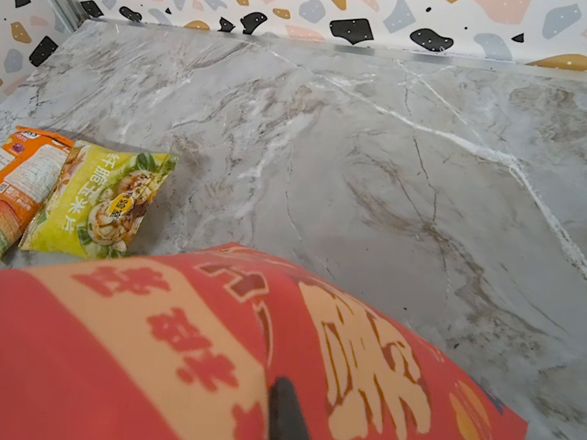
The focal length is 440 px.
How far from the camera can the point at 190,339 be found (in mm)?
81

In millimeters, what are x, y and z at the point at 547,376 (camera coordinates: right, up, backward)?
(166, -93, -320)

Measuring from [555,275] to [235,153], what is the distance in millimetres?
309

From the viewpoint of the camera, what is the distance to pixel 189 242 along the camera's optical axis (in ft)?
1.42

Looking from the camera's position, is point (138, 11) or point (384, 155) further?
point (138, 11)

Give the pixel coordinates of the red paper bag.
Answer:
[125,374]

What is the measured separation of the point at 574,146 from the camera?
0.40m

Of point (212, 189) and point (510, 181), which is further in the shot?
point (212, 189)

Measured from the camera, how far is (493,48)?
49.3 centimetres

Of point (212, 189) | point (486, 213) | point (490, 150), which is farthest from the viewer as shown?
point (212, 189)

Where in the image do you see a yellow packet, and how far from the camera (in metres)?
(101, 207), 0.417 metres

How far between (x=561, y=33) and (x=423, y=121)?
166mm

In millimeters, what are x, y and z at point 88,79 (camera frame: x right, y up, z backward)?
(-307, 197, -621)

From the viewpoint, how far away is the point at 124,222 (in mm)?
415

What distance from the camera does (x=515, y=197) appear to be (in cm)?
38.8

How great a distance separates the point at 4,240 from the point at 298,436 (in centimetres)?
48.6

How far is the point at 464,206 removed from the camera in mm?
394

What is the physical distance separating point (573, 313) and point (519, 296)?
0.110ft

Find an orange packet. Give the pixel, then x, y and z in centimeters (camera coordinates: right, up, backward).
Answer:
[6, 197], at (-31.8, 2.5, -47.1)

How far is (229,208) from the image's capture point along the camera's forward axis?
443 millimetres
